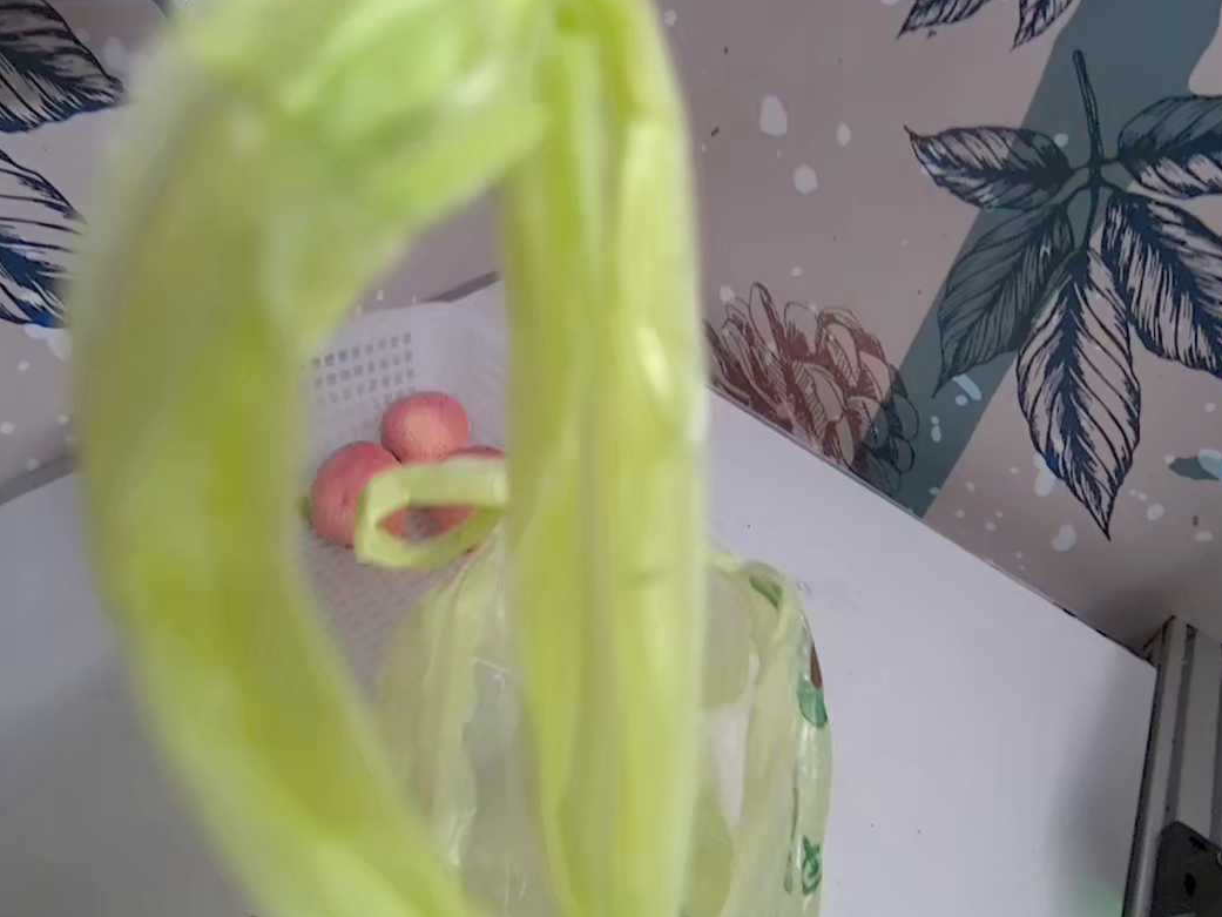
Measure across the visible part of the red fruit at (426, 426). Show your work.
Actual size ≈ 6.3 cm
Endpoints: (380, 429), (468, 425)
Apparent size = √((468 - 380)² + (429 - 425)²) = 88 px
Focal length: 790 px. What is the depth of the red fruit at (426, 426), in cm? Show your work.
Depth = focal length · actual size / apparent size = 790 · 6.3 / 88 = 56.6 cm
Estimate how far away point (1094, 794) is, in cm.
54.8
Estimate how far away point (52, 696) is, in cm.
44.4
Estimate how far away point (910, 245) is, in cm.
70.9
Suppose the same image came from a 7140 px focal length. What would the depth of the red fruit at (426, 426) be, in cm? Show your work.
Depth = focal length · actual size / apparent size = 7140 · 6.3 / 88 = 511.2 cm
